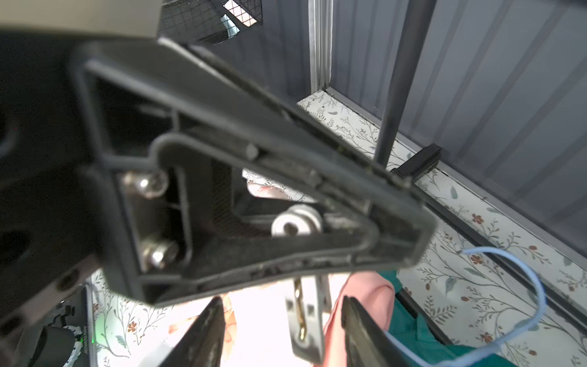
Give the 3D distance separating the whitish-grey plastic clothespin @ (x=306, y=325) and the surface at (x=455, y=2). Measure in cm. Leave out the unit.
49.3
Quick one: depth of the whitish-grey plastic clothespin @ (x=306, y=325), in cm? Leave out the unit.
7.7
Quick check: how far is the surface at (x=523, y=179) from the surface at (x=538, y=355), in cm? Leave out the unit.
25.4
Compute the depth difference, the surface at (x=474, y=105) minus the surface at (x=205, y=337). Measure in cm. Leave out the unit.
34.3
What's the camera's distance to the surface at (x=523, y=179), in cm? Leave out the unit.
41.0
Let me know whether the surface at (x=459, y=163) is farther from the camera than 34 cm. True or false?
True.
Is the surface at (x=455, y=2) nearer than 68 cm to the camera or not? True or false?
True.
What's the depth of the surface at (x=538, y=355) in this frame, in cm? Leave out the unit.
31.1
